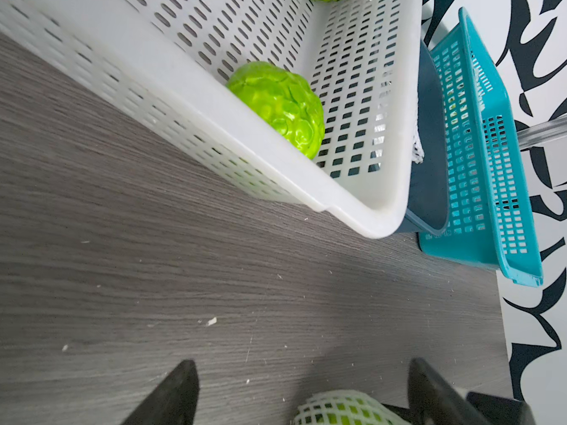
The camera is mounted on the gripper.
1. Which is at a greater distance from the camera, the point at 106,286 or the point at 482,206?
point at 482,206
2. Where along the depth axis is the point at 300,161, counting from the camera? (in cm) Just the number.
10.8
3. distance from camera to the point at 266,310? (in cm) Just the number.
20.9
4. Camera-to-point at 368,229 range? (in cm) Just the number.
13.1
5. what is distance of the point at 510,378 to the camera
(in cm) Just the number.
56.6
